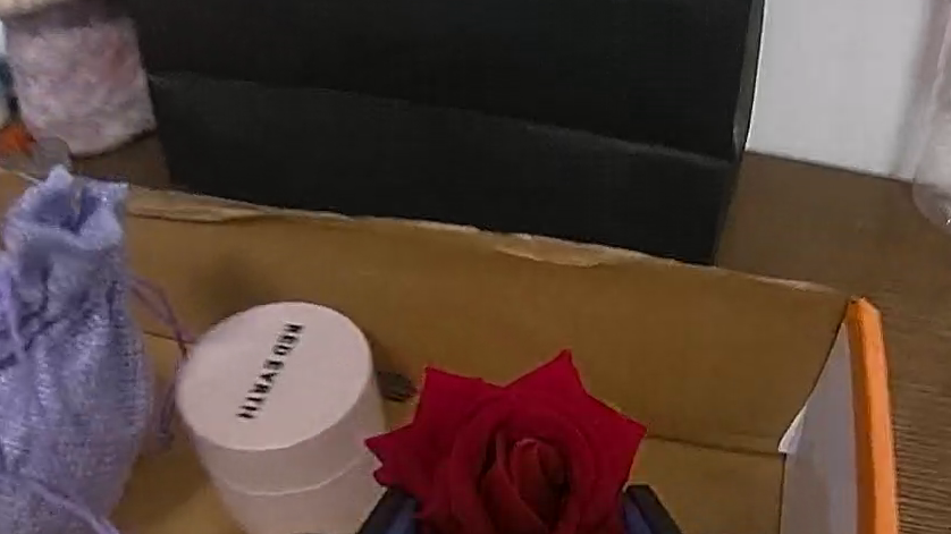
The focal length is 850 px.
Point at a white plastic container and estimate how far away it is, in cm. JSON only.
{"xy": [277, 391], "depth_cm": 21.8}
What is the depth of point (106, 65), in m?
0.385
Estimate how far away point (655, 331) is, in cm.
23.9
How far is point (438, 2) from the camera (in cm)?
27.1
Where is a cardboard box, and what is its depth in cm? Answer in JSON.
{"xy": [756, 387], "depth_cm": 24.3}
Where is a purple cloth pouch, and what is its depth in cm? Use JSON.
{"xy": [43, 356], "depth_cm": 16.8}
